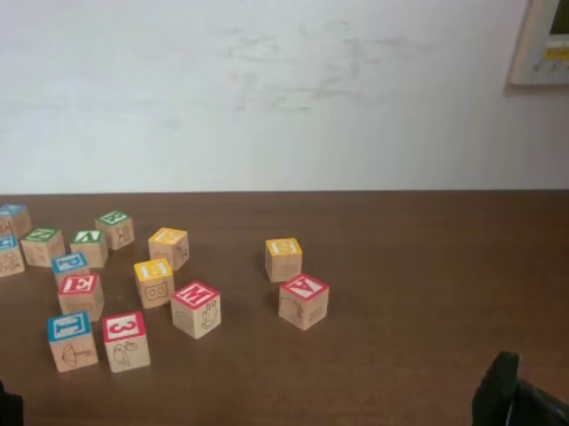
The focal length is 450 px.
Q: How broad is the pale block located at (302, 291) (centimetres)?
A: 4.2 centimetres
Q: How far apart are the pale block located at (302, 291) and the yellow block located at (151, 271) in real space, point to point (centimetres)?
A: 13.5 centimetres
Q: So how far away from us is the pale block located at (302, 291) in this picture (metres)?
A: 0.365 metres
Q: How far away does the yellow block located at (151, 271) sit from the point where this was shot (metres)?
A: 0.399 metres
